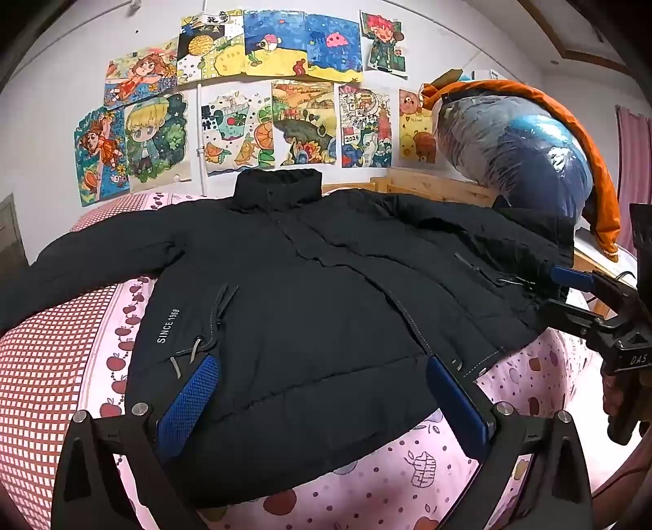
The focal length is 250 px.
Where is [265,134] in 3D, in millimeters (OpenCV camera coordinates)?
(-209, -543, 785)

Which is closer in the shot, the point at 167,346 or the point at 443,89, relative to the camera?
the point at 167,346

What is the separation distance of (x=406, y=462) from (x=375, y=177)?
1.026 metres

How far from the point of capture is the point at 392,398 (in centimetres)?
13.0

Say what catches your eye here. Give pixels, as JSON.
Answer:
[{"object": "red-and-white checked cloth", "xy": [49, 367]}]

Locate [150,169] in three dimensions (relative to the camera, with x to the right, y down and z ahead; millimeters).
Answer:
(-621, -409, 682)

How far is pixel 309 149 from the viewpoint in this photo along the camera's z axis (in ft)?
2.850

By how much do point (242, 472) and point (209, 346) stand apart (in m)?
0.083

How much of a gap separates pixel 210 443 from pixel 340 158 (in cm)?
101.7

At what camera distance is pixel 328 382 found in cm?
13.5

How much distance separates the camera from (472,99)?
0.427 m

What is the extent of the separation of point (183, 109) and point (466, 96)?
90.5 centimetres

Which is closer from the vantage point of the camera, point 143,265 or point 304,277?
point 304,277

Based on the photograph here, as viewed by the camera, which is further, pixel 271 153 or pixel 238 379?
pixel 271 153

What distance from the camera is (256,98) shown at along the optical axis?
710mm

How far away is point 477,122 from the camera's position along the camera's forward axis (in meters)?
0.442

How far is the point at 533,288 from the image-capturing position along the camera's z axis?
236 millimetres

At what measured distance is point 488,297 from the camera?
20.6cm
